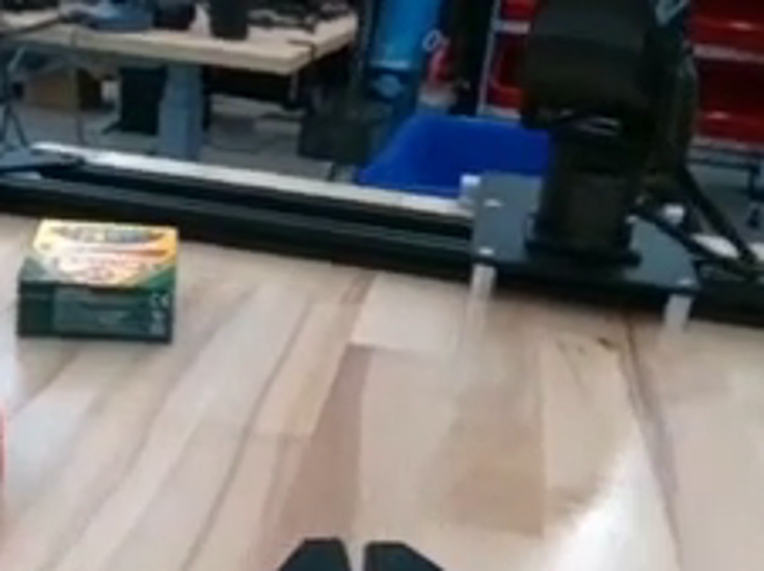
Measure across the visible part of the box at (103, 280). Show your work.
Real size ~ 7.2 cm
Opposite edges: (18, 277), (174, 283)
Apparent size = sqrt((174 - 18)**2 + (283 - 277)**2) = 156 px
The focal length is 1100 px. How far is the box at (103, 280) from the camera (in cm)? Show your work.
Depth = focal length * real size / apparent size = 1100 * 7.2 / 156 = 50.8 cm
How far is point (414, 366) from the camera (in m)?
0.517
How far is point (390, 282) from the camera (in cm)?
62.6
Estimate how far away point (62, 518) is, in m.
0.375
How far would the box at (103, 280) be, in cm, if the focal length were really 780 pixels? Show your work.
Depth = focal length * real size / apparent size = 780 * 7.2 / 156 = 36.0 cm
